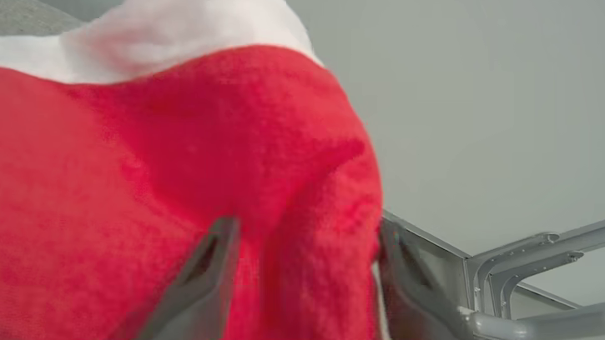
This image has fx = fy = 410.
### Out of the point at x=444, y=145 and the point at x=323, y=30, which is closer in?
The point at x=323, y=30

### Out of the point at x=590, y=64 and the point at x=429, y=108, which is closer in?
The point at x=590, y=64

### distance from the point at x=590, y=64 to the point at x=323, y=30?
0.281 metres

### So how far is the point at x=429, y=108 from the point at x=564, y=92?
0.148 metres

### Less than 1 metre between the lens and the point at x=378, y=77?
Yes

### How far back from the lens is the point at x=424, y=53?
0.461 metres

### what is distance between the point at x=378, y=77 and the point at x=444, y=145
0.137 metres

